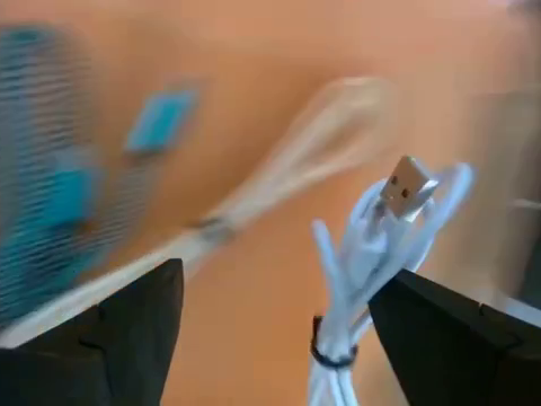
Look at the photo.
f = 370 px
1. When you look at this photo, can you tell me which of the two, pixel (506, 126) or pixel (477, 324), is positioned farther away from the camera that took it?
Farther: pixel (506, 126)
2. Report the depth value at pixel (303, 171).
It's about 0.157 meters away.
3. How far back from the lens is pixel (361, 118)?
Estimated at 0.168 meters.
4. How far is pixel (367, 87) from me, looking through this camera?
0.167 meters or so.
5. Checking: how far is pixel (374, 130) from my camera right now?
About 0.174 meters.
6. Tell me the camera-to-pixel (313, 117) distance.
Depth: 0.157 meters.
